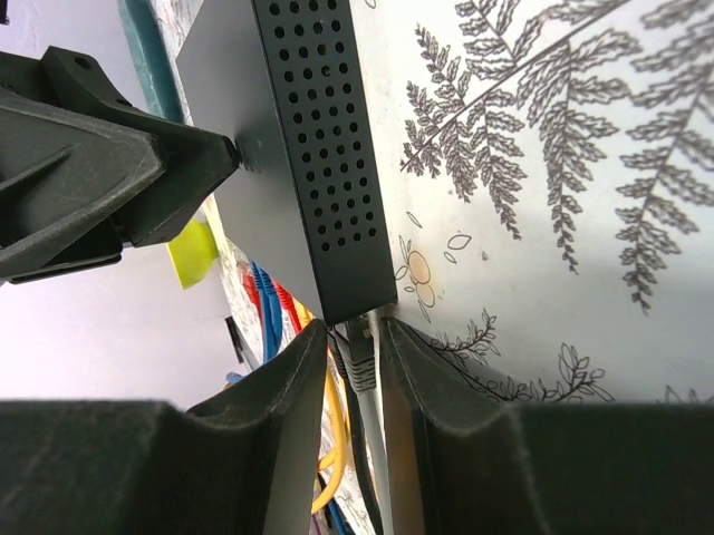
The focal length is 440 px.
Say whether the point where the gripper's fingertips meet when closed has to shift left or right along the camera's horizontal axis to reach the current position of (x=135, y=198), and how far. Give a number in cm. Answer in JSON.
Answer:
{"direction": "left", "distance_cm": 9.5}

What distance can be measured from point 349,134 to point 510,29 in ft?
0.179

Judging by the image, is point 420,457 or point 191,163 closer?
point 420,457

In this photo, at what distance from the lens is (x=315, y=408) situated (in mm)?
116

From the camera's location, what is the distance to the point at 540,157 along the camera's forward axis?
7.3 cm

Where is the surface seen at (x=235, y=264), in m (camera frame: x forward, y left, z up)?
(0.470, 0.130, 0.008)

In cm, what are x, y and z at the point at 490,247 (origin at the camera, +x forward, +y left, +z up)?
(9.2, -2.8, 0.5)

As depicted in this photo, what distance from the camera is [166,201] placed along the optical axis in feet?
0.597

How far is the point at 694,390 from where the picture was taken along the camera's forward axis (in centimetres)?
6.2

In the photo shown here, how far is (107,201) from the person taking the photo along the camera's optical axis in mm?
140

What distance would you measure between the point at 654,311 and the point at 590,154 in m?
0.025

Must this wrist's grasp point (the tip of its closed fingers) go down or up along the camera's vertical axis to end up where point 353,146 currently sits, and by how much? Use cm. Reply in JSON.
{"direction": "up", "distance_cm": 5.3}

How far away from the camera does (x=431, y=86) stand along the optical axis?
9.2cm

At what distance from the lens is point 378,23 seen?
0.102 metres

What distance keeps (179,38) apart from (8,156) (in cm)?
24.2

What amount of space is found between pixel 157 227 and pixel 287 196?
0.304 feet

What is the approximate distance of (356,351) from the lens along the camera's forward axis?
0.475 ft

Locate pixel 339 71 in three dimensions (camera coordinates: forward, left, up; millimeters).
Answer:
(113, 5, 52)

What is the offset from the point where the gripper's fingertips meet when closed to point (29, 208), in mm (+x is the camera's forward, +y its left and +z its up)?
(5, 116, 42)

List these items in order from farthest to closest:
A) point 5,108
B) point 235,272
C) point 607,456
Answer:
1. point 235,272
2. point 5,108
3. point 607,456

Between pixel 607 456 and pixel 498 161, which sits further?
pixel 498 161

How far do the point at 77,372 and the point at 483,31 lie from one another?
773mm

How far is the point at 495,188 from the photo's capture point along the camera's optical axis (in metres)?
0.085

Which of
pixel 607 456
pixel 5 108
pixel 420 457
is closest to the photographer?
pixel 607 456

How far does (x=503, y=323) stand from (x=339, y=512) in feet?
1.116

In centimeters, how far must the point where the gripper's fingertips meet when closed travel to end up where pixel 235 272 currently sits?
37.1
